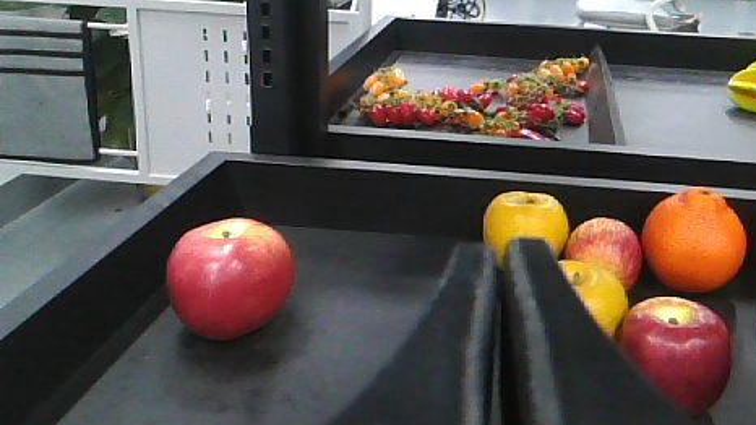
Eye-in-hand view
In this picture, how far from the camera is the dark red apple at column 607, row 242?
71.2 cm.
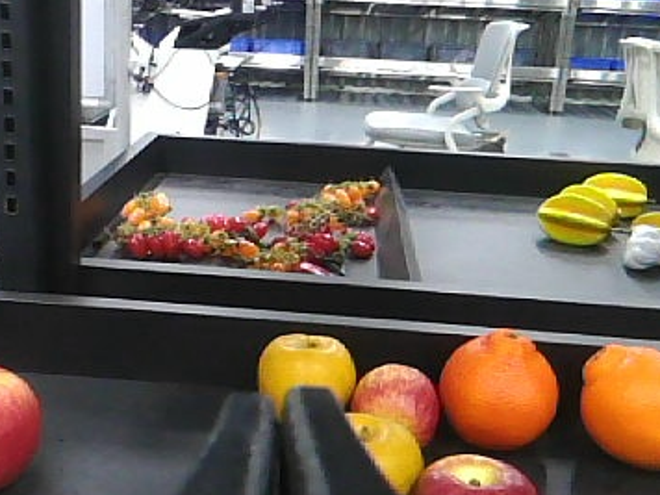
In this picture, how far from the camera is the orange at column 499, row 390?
71.6 cm.
